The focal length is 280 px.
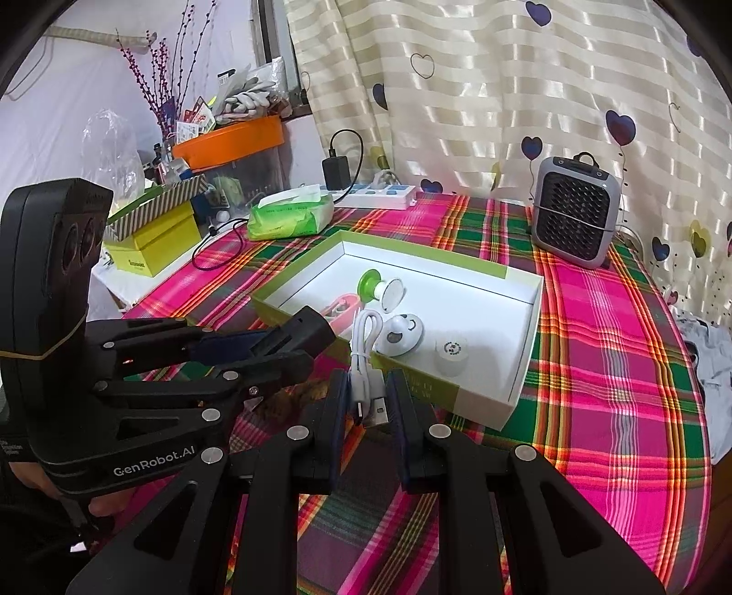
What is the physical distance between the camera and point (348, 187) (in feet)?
1.735

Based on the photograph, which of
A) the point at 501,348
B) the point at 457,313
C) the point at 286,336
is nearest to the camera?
the point at 286,336

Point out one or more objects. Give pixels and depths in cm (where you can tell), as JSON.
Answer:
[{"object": "small white cap", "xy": [451, 355], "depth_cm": 19.4}, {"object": "coiled white USB cable", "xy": [364, 357]}, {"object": "yellow box", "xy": [151, 243], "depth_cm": 39.9}]

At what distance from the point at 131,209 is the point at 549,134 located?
2.480 feet

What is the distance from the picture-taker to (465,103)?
1.236 feet

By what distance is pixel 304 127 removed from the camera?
55.9 cm

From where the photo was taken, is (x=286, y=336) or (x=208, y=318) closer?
(x=286, y=336)

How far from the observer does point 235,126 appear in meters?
0.436

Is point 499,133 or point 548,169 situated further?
point 499,133

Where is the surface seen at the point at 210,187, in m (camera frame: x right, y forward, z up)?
(-0.366, 0.553, 0.284)

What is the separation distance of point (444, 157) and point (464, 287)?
324mm

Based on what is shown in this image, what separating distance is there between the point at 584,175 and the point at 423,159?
1.059ft

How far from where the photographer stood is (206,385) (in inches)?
3.90

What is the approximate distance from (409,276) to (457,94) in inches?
14.40

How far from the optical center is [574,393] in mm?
166

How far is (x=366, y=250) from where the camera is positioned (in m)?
0.333

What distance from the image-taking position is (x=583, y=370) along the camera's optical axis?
180 millimetres

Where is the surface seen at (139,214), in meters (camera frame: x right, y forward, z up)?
(-0.388, 0.351, 0.160)
